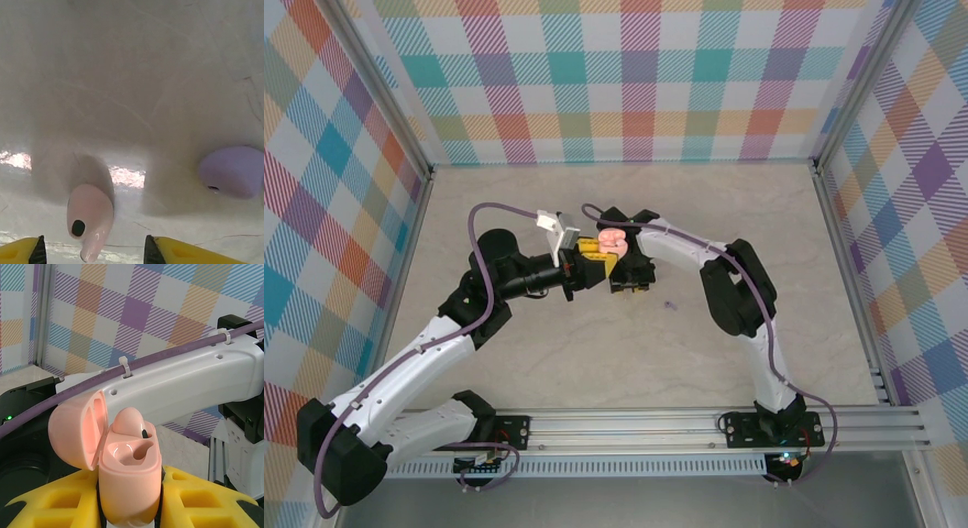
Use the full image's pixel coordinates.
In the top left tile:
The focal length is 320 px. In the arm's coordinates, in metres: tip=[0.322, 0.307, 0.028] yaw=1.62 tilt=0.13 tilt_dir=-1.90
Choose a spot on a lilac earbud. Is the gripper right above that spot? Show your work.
Lilac earbud: pixel (249, 177)
Spot straight below the gripper: (96, 241)
Offset right in the image ≈ 0.040 m
Offset up in the image ≈ 0.026 m
Image right, in the arm's axes = (cos(yaw), sin(yaw)) = (cos(1.62), sin(1.62)) = (-0.049, 0.999)
Image up, in the arm's axes = (-sin(yaw), cos(yaw)) = (-0.999, -0.049)
Move = offset right × image right + offset up × image up = 0.040 × (-0.049, 0.999) + 0.026 × (-0.999, -0.049) = (-0.028, 0.039) m
New position = tip + move = (0.322, 0.307) + (-0.028, 0.039) = (0.294, 0.346) m
Length of the move = √((-0.028)² + 0.039²) = 0.048 m
Lined up (within 0.02 m)? 0.048 ≥ 0.02, so no
